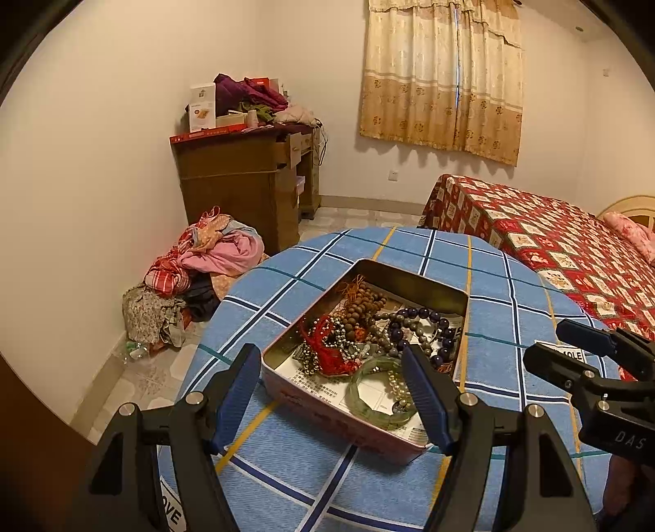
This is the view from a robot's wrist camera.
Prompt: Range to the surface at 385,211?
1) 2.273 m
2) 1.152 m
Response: 1

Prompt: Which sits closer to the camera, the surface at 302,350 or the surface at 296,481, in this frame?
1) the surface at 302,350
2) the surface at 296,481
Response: 2

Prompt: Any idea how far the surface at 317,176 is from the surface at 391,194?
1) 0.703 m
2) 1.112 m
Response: 1

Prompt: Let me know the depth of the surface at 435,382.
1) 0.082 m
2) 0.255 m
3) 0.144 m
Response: 1

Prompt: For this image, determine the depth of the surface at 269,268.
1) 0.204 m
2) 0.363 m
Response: 2

